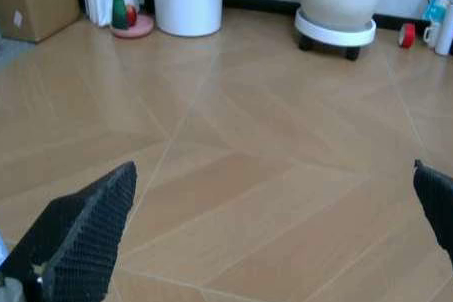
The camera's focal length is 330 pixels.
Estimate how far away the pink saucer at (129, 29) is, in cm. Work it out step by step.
True size ≈ 20.5 cm
Edge pixels: (116, 36), (152, 20)
Apparent size = sqrt((152 - 116)^2 + (36 - 20)^2) = 39 px
Distance = focal length * true size / apparent size = 330 * 20.5 / 39 = 173.5 cm
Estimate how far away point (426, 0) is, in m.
1.82
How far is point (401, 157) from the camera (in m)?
1.03
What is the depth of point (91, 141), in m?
0.99
